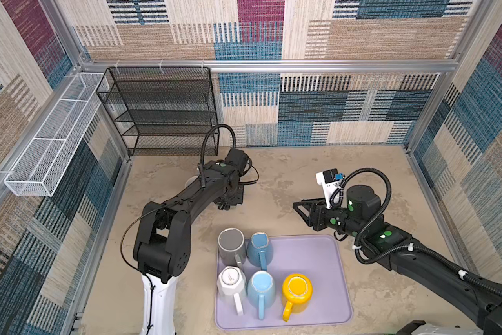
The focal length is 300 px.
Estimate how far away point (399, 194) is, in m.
1.08
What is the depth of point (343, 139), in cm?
125.9
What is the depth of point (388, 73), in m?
1.02
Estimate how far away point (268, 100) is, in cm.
110.2
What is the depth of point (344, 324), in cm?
81.0
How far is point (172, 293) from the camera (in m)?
0.62
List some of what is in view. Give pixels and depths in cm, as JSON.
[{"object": "teal blue patterned mug", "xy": [259, 251], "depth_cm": 84.8}, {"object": "grey mug", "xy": [231, 242], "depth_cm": 84.6}, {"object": "lavender silicone tray mat", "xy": [306, 283], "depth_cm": 78.2}, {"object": "black wire mesh shelf rack", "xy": [157, 110], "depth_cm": 112.2}, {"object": "white mug", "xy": [231, 285], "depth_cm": 76.9}, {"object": "yellow mug", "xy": [298, 289], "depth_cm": 77.1}]
